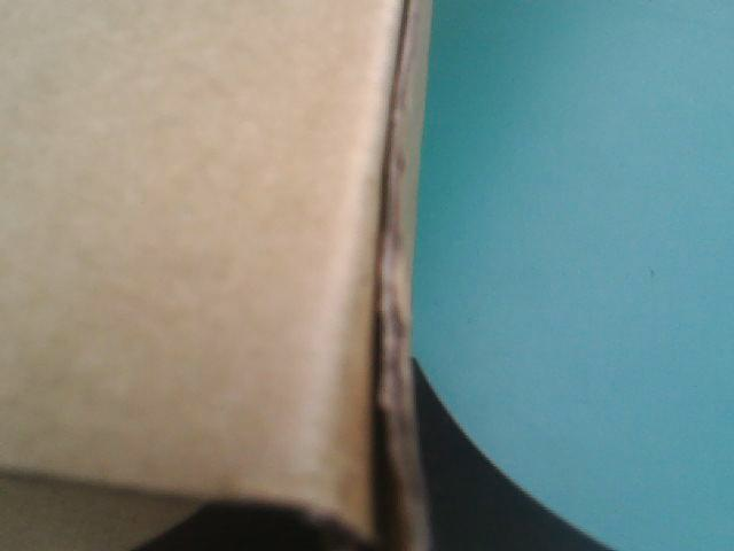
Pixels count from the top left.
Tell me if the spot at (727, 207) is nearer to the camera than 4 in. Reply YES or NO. NO.
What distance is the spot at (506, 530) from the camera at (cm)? 6.3 cm, roughly.
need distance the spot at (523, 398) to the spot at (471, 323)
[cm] Roughly 3.7 cm.
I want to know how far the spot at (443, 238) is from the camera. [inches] 10.4 in, roughly.
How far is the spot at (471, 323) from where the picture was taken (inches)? About 9.6 in from the camera.
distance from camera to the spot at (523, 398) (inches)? Its depth is about 8.9 in.
